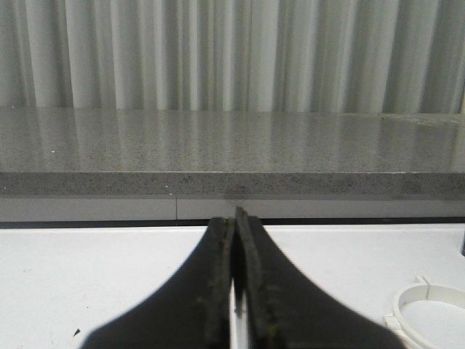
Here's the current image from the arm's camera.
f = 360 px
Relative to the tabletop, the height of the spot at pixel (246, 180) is 3 inches.
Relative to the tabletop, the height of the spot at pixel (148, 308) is 9 inches.
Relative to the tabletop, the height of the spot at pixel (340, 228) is 0 inches.
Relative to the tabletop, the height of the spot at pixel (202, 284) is 9 inches.
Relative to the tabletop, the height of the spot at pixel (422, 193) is 2 inches.
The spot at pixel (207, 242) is 9 inches above the tabletop.
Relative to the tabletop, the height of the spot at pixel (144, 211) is 1 inch.
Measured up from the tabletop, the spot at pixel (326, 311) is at 9 inches.
